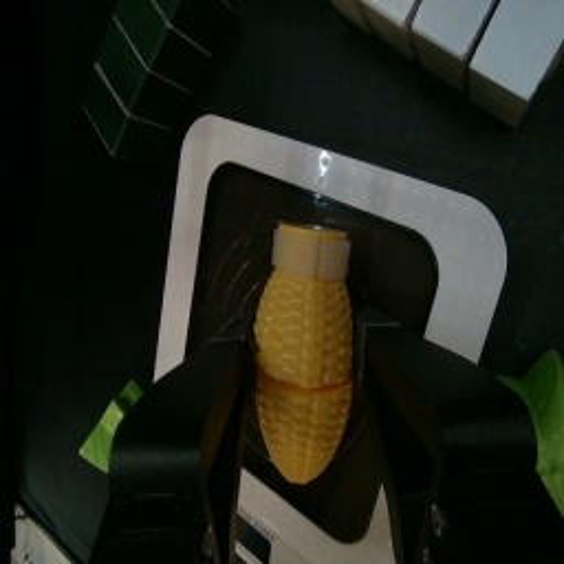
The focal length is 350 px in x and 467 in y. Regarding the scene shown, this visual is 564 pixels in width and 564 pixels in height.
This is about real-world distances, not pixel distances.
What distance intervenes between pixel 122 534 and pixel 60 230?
24.5 cm

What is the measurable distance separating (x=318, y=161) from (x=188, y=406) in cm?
9.6

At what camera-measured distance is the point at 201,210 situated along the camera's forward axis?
174 mm

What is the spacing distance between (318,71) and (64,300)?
0.749 ft

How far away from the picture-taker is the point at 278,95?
0.535 ft

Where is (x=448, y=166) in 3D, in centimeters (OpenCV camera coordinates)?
(6.3, -3.3, 13.1)

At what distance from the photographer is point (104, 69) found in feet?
0.584

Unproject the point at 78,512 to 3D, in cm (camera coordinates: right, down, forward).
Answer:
(-16.5, 14.0, 27.5)

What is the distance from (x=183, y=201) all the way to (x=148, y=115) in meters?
0.039

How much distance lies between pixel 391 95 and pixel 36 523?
1.260 feet

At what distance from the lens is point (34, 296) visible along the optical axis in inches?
11.20

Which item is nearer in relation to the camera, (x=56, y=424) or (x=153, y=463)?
(x=153, y=463)

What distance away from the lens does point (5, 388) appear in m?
0.308

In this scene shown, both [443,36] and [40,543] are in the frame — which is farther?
[40,543]

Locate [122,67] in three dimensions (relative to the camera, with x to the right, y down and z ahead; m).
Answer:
(-0.081, -0.080, 0.172)

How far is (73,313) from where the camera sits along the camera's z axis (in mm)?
258

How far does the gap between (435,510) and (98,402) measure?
244 millimetres

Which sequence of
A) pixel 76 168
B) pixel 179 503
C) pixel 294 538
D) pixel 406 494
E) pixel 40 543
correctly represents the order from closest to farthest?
pixel 179 503, pixel 406 494, pixel 294 538, pixel 76 168, pixel 40 543

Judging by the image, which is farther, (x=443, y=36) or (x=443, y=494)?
(x=443, y=36)

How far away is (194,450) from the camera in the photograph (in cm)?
7.0

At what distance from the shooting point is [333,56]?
5.86 inches

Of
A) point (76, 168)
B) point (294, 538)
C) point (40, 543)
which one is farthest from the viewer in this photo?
point (40, 543)

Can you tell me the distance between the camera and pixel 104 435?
0.645 ft
